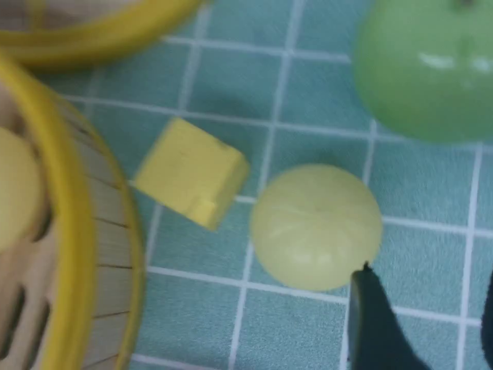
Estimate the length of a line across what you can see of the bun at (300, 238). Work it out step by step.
Real size ≈ 5.3 cm
Endpoints: (266, 270), (363, 183)
Size in pixels = √((363 − 266)² + (270 − 183)²) = 130 px
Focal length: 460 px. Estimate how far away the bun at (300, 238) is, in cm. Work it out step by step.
Distance from the camera = focal length × real size ÷ size in pixels = 460 × 5.3 ÷ 130 = 18.8 cm
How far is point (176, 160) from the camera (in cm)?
19.2
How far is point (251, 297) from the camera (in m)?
0.21
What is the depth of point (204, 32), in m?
0.24
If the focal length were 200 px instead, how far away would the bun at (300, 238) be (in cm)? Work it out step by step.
Distance from the camera = focal length × real size ÷ size in pixels = 200 × 5.3 ÷ 130 = 8.2 cm
